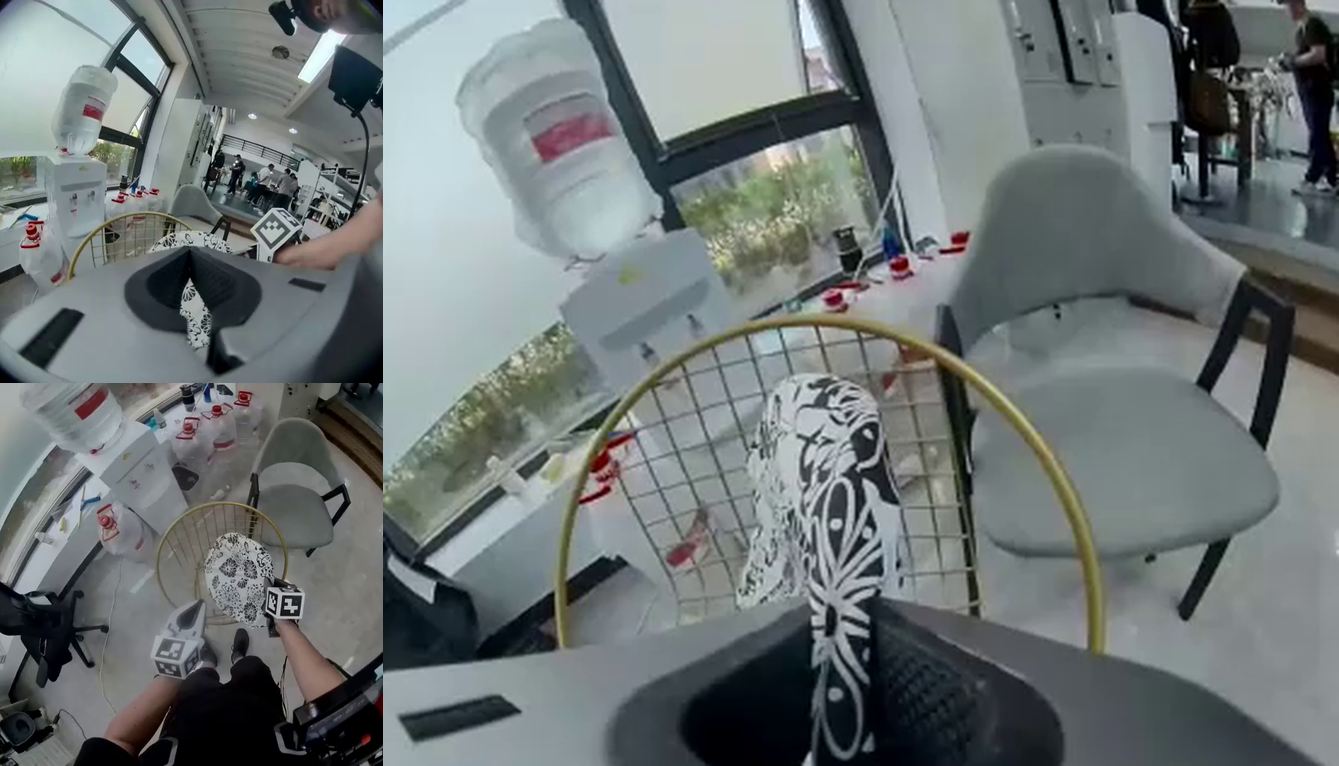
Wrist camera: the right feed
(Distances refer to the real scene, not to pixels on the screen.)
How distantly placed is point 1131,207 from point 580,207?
968 millimetres

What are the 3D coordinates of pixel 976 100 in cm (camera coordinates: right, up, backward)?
(37.2, 90.9, -100.3)

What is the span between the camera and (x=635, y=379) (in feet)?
2.209

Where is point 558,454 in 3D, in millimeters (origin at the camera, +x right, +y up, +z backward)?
(-1044, -228, -1024)

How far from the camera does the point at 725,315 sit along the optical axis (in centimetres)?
74.0

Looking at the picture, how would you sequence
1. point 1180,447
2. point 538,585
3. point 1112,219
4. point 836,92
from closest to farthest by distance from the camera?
point 1180,447
point 1112,219
point 538,585
point 836,92

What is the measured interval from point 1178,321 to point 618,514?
211.5 centimetres

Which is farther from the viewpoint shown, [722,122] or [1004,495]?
[722,122]

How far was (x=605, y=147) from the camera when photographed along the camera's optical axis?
538 mm

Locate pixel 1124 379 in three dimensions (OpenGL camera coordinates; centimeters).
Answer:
(46.4, 1.4, -56.7)

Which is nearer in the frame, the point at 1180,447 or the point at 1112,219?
the point at 1180,447

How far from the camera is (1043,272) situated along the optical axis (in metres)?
0.621

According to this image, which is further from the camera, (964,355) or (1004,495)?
(964,355)

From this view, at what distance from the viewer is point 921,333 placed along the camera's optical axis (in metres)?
1.196

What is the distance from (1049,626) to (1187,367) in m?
1.110

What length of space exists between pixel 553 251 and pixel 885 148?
1322 mm

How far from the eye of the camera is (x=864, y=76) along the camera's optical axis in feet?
4.121

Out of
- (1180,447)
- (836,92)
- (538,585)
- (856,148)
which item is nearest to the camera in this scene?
(1180,447)

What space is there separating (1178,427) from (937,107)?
4.089ft

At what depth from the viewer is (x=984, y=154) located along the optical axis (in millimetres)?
1105

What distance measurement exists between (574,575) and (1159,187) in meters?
3.043

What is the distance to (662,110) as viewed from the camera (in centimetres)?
103.5

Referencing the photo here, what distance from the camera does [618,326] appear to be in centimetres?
61.6
